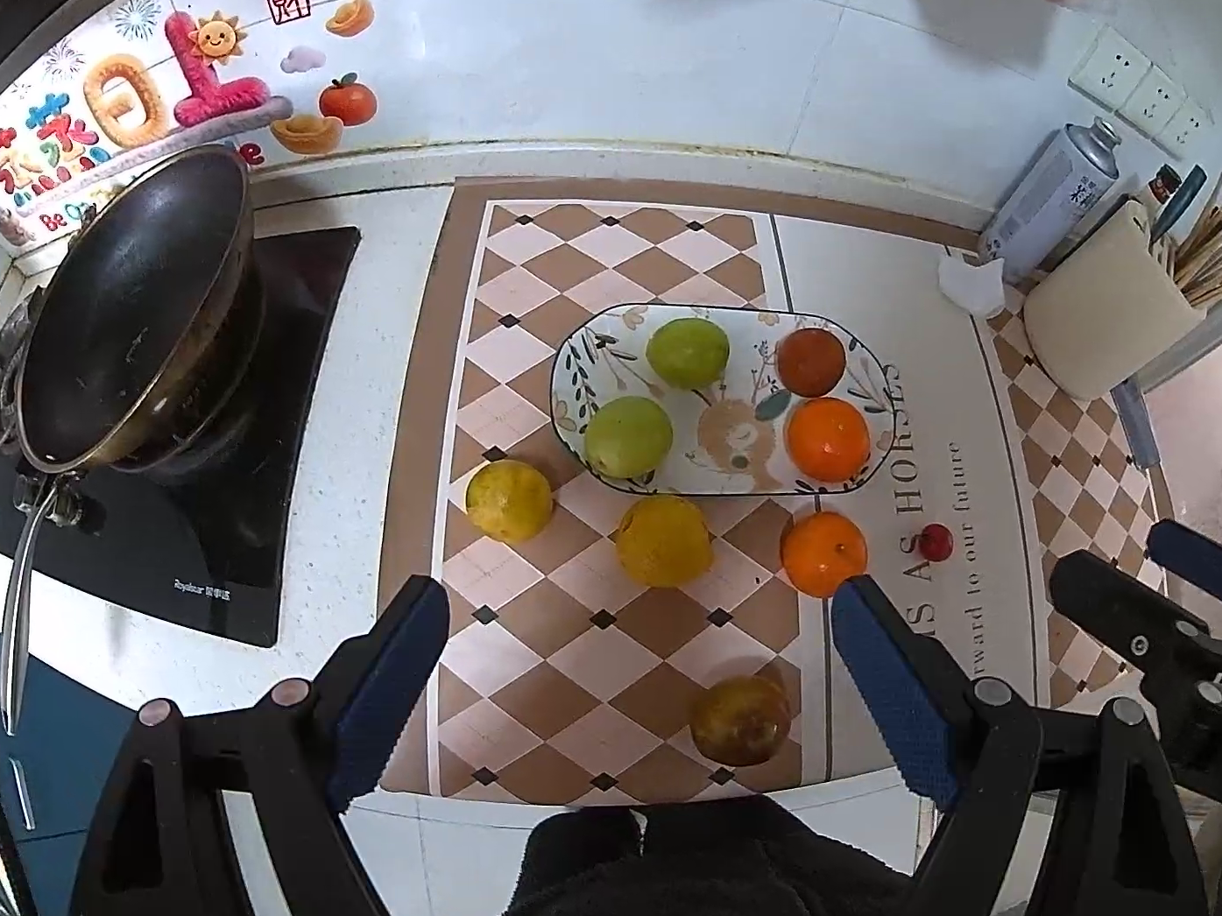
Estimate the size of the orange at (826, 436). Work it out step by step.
True span: about 6.5 cm
Edge pixels: (814, 398), (841, 483)
Span in pixels = sqrt((841 - 814)^2 + (483 - 398)^2) = 89 px
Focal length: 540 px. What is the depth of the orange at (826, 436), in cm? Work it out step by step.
Distance from the camera = focal length * true span / span in pixels = 540 * 6.5 / 89 = 39.4 cm
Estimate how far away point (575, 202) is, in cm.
50.3
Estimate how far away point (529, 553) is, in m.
0.38
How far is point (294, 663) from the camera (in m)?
0.32
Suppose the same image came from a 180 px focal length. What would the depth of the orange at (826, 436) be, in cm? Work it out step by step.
Distance from the camera = focal length * true span / span in pixels = 180 * 6.5 / 89 = 13.1 cm
